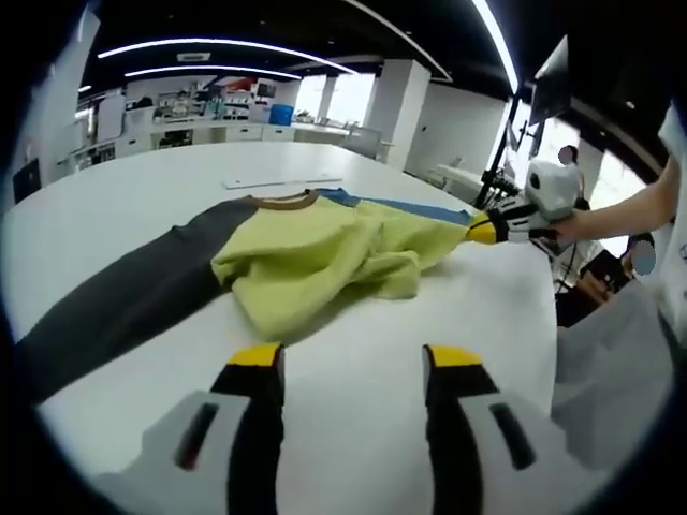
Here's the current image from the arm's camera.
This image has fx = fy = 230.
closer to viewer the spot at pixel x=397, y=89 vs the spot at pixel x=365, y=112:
the spot at pixel x=397, y=89
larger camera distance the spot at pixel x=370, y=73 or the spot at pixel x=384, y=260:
the spot at pixel x=370, y=73
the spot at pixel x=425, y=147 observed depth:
460 cm
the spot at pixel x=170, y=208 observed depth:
27 cm
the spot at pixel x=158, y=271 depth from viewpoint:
16 cm
